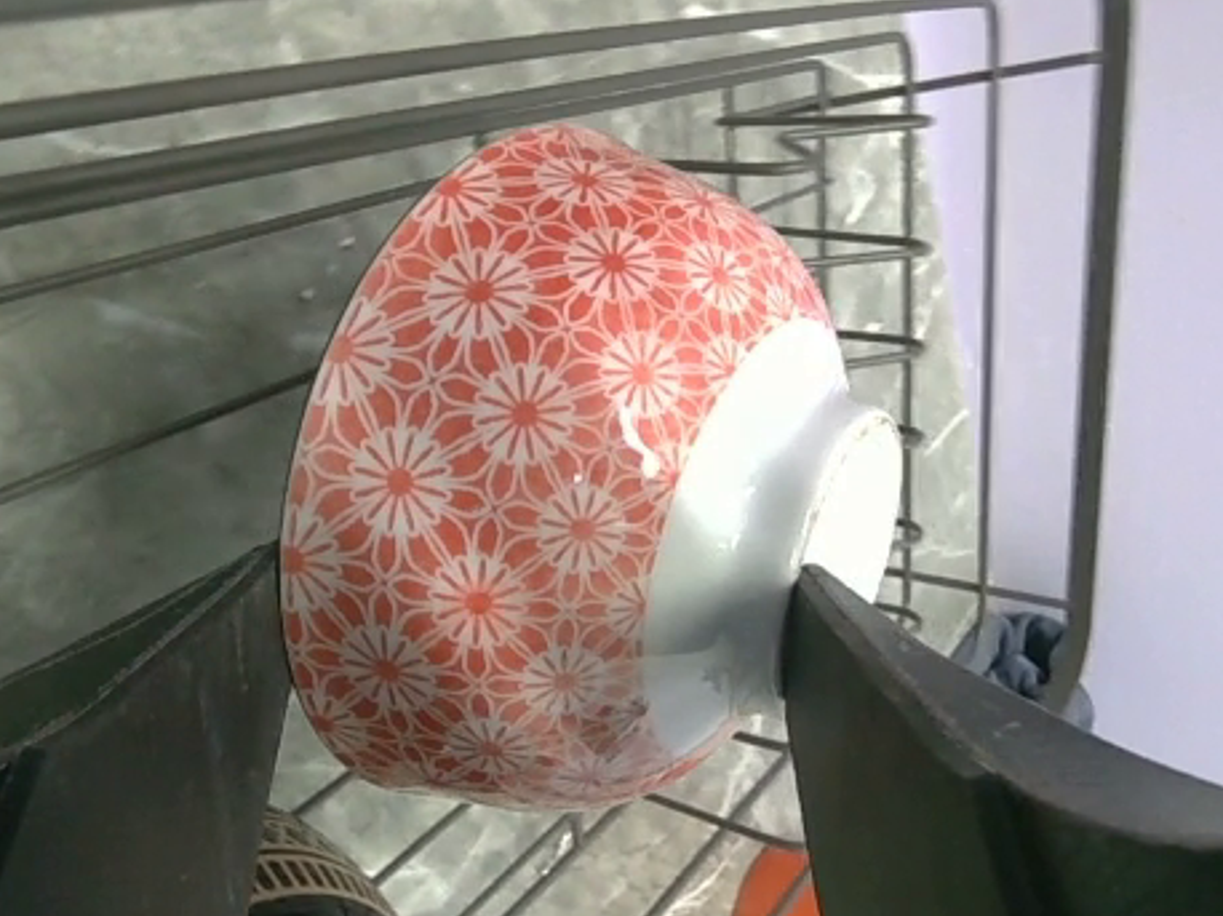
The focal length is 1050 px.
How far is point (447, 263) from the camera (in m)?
0.135
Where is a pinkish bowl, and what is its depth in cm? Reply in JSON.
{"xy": [511, 396], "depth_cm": 12.9}
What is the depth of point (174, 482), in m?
0.213
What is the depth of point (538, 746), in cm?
13.9
